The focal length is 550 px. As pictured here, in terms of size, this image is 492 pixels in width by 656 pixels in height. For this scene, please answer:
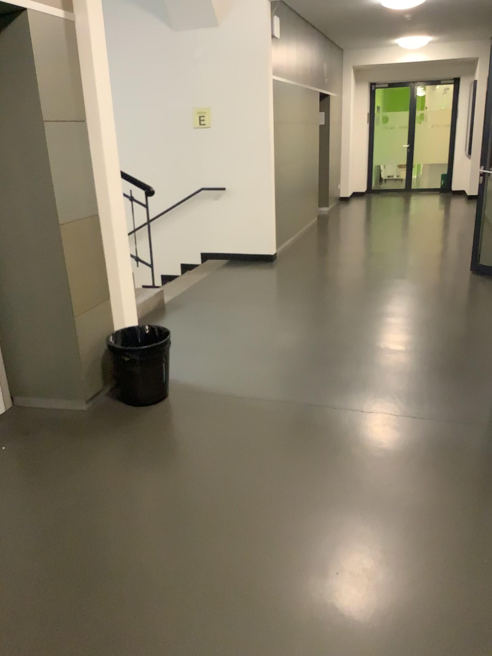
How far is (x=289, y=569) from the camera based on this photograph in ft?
6.48

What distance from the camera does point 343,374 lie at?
3.55 metres

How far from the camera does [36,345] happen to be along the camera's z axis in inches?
123

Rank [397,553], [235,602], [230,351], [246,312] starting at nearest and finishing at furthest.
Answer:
1. [235,602]
2. [397,553]
3. [230,351]
4. [246,312]

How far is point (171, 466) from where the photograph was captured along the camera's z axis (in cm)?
264

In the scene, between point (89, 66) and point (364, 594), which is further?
point (89, 66)

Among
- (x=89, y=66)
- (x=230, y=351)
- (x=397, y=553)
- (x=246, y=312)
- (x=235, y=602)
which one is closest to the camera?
(x=235, y=602)

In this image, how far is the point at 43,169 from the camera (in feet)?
8.99

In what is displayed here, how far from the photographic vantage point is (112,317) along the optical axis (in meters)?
3.39

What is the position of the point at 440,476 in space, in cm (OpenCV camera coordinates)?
(88, 70, 246)

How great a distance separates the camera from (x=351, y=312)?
4680 millimetres

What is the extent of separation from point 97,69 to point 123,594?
8.46 feet

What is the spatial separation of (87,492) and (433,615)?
4.89 feet

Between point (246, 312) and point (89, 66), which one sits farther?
point (246, 312)

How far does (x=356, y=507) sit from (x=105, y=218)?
2096mm

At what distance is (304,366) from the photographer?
370cm

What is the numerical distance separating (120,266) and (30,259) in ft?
1.83

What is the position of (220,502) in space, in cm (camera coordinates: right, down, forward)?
(-11, 78, 236)

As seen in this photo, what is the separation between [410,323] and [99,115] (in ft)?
9.04

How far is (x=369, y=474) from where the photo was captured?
2506 mm

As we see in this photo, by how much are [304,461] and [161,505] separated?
712 millimetres

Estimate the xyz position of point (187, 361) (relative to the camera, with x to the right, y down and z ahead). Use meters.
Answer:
(-0.41, 0.28, 3.85)

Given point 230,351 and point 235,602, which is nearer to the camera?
point 235,602
